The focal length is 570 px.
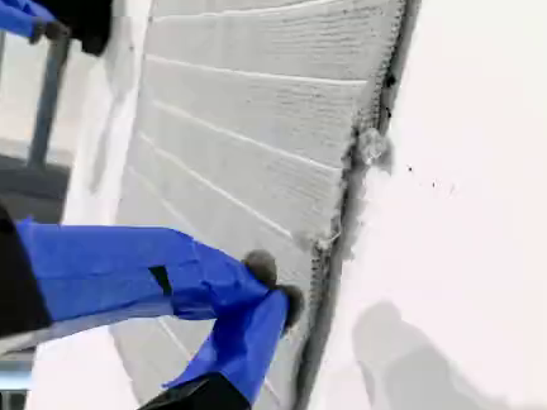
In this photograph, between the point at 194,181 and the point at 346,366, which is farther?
the point at 194,181

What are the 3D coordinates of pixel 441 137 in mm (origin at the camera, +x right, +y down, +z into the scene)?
(40, -16, 135)

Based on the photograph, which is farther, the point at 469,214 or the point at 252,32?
the point at 252,32

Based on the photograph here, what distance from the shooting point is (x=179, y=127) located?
315mm

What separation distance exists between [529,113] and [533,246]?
27 millimetres

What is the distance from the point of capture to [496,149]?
0.120 meters

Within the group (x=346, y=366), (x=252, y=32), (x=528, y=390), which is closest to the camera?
(x=528, y=390)

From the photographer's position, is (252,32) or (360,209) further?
(252,32)

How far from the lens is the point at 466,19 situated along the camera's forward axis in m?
0.133

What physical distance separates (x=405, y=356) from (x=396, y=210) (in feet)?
0.121

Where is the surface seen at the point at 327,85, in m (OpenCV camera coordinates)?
(0.017, -0.037, 0.179)

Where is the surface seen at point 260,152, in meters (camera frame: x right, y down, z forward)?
(-0.005, -0.020, 0.218)

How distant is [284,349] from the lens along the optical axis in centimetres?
17.6

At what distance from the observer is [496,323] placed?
11.3 cm

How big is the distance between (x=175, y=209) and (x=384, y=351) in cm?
18.3

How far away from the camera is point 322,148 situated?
175 millimetres

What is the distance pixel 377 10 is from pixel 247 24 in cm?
9.9

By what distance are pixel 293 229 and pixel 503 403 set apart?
0.091 m

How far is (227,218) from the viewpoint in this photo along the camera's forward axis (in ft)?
0.782

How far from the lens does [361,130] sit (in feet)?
0.521

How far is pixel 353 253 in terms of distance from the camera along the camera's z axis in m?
0.159

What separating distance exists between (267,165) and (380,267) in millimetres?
76

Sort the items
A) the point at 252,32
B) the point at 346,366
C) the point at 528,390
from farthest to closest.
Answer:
the point at 252,32, the point at 346,366, the point at 528,390
